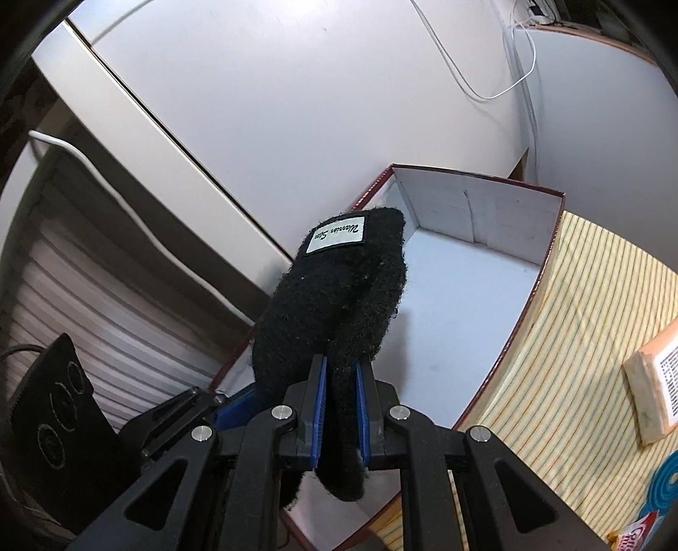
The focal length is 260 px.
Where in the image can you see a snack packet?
(635, 538)

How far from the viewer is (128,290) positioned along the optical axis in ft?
0.901

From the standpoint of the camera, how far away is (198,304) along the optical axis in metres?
0.335

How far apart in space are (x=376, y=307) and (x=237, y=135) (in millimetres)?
166

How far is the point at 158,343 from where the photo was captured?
0.334 m

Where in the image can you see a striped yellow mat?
(572,382)

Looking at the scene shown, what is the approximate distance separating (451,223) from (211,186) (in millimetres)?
241

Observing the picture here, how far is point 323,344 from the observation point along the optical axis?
0.406 feet

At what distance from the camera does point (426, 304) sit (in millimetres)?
259

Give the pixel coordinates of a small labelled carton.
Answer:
(652, 390)

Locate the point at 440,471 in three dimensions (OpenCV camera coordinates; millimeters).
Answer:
(24, 43, 49)

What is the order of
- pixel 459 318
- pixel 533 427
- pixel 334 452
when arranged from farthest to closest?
pixel 459 318 → pixel 533 427 → pixel 334 452

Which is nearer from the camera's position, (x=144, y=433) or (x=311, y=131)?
(x=144, y=433)

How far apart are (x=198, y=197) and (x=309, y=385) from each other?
15.9 cm

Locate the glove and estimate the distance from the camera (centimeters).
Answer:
(339,292), 13.3 centimeters

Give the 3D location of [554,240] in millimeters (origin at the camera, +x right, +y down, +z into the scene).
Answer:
(138, -34, 123)

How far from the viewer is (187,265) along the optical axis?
7.83 inches

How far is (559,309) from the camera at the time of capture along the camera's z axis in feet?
0.593

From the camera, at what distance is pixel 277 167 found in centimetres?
19.5

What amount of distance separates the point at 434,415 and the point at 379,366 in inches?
2.93

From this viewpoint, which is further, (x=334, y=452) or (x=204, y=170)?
(x=204, y=170)
